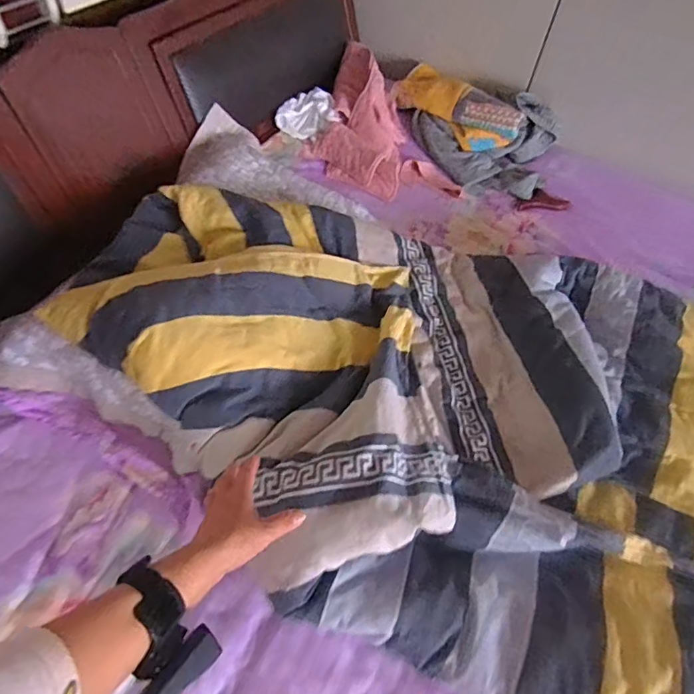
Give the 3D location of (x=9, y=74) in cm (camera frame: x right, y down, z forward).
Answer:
(-55.7, -45.0, 84.0)

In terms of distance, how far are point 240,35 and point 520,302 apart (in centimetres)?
85.8

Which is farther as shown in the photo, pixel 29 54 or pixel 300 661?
pixel 29 54

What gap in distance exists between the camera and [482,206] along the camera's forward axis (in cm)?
123.6

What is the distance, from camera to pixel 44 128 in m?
0.887

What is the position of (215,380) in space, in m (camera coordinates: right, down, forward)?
(-0.180, 0.046, 0.697)

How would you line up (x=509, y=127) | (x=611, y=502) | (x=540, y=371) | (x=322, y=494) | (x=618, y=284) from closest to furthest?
(x=322, y=494)
(x=611, y=502)
(x=540, y=371)
(x=618, y=284)
(x=509, y=127)

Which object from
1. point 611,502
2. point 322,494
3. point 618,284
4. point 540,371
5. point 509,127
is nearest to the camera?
point 322,494

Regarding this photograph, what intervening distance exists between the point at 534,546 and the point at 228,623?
0.420m

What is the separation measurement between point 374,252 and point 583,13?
817 millimetres

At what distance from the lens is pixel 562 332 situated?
875mm

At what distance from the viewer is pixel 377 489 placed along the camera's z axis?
63.7 centimetres

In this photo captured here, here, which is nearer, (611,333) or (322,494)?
(322,494)

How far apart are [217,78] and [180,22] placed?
0.135 metres

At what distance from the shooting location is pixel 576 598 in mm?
664

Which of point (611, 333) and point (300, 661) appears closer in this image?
point (300, 661)

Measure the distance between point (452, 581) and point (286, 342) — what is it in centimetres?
39.6

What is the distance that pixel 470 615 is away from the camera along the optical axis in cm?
63.9

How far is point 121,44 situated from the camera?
38.16 inches

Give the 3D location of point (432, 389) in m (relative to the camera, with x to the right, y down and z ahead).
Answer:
(0.139, 0.070, 0.830)

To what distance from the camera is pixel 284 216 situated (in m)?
0.920

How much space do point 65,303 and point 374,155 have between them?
78.7 cm

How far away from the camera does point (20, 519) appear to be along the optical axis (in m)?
0.717
